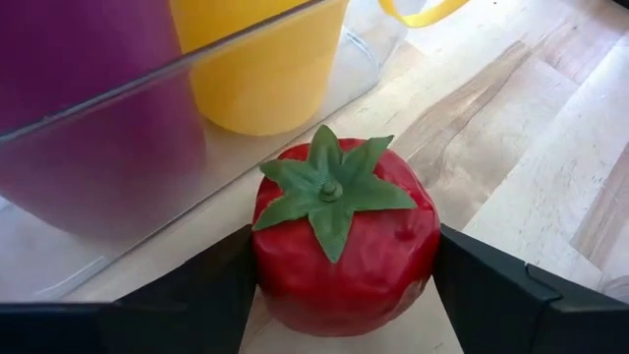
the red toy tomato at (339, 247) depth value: 7.8 centimetres
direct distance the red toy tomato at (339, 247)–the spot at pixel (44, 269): 12.0 centimetres
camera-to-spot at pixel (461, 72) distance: 21.7 centimetres
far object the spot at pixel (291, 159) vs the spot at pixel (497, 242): The spot at pixel (497, 242)
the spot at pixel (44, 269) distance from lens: 12.1 centimetres
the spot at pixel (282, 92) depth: 13.8 centimetres
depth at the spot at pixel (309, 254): 8.0 centimetres
